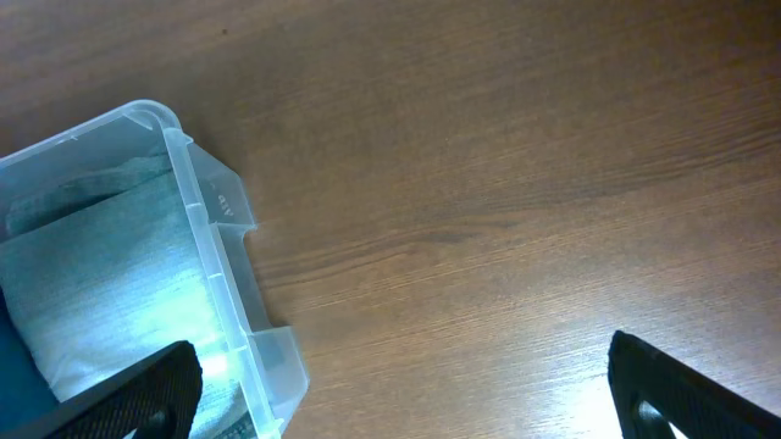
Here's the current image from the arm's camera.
Is the container @ (137, 132) sitting left or right of the fingertips?
Left.
If I wanted my jaws lined up with the dark blue garment @ (28, 401), how far would I slide sideways? Report lengths in m.
Left: 0.311 m.
Tell me the along-axis distance from the gripper's tips to the container @ (137, 132). Report lengths in m.
Around 0.232 m.
The pale grey-green garment @ (104, 279): nearer than 0.2 m to the end effector's fingertips?
No.
